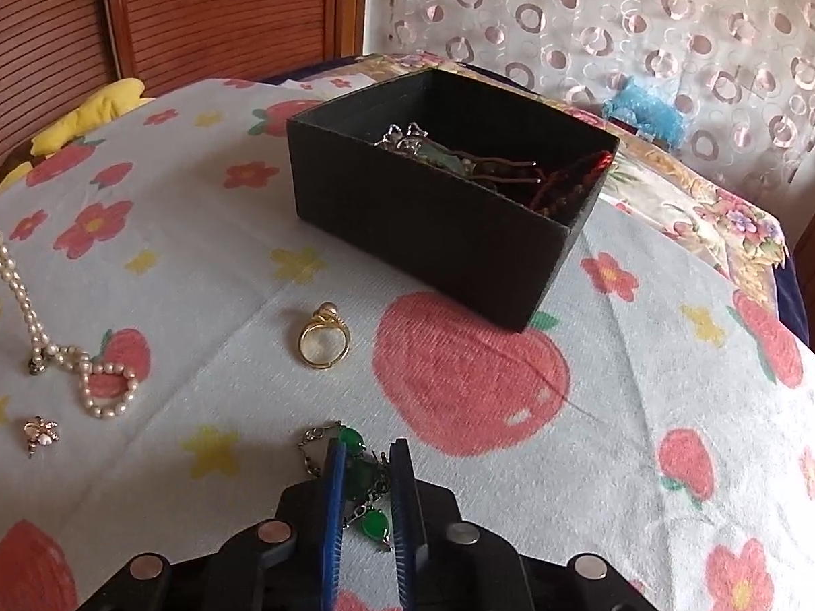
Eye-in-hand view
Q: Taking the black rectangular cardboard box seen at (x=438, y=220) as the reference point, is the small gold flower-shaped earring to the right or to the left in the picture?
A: left
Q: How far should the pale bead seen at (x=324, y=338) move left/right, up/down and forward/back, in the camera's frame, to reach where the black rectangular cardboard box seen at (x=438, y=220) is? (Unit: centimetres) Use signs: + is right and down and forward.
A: (4.3, -4.4, -1.0)
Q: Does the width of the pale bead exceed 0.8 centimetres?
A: Yes
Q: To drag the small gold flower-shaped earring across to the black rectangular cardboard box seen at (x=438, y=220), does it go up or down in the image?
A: up
